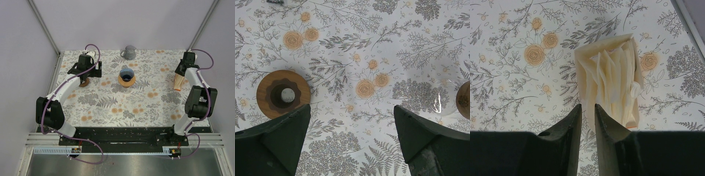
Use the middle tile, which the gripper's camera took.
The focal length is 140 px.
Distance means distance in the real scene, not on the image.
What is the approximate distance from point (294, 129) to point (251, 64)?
0.844 ft

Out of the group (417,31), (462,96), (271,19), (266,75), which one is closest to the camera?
(462,96)

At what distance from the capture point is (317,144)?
302 mm

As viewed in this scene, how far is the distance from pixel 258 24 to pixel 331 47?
0.513 feet

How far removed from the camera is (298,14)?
29.6 cm

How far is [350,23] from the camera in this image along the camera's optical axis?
11.94 inches

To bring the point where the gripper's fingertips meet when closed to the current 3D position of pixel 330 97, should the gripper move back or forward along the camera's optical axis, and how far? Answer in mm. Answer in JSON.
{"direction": "forward", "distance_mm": 153}

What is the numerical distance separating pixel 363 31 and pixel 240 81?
27.6 cm

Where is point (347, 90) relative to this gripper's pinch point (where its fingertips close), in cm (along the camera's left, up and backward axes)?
(1.0, 1.6, -15.5)

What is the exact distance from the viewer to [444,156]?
2.63 inches

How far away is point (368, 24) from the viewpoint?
306 millimetres

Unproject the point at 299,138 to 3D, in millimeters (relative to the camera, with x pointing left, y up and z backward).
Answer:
(45, -41, -118)

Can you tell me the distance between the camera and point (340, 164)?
1.002 ft

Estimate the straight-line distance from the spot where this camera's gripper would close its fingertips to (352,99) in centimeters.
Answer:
15.6

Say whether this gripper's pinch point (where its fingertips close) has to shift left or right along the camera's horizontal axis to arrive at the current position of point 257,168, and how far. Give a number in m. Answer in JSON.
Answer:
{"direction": "left", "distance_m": 0.045}

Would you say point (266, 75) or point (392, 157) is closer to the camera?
point (266, 75)

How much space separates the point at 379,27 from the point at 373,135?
0.234m

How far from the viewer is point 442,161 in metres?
0.068

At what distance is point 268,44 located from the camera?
0.293 metres

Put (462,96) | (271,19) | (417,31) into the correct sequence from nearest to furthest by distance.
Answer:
1. (462,96)
2. (271,19)
3. (417,31)

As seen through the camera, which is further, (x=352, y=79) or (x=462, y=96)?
(x=352, y=79)

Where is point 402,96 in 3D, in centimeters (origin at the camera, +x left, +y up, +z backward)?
(-10.8, -1.5, -31.3)

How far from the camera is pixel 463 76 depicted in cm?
32.2

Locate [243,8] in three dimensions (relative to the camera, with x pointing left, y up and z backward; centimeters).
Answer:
(22.1, 16.5, -28.9)

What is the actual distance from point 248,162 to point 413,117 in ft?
0.332

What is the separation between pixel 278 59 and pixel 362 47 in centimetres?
17.6

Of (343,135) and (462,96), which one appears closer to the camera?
(462,96)
